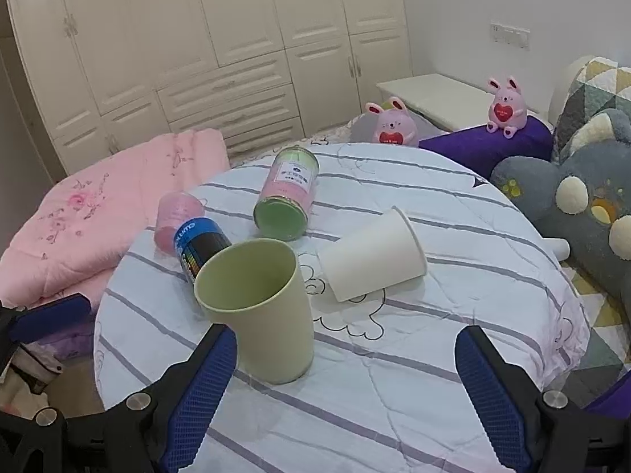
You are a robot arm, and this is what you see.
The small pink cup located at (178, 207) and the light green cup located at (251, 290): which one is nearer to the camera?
Of the small pink cup located at (178, 207) and the light green cup located at (251, 290), the shallower in depth is the light green cup.
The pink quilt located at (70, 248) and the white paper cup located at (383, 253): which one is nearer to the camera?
Of the pink quilt located at (70, 248) and the white paper cup located at (383, 253), the shallower in depth is the white paper cup.
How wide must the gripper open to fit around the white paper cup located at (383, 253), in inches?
The breadth of the white paper cup located at (383, 253) is about 2.2 inches.
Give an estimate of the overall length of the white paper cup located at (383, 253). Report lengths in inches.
The span of the white paper cup located at (383, 253) along its longest direction is 3.4 inches.
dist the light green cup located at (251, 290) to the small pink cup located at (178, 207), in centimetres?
The estimated distance from the small pink cup located at (178, 207) to the light green cup located at (251, 290) is 22.6 centimetres.
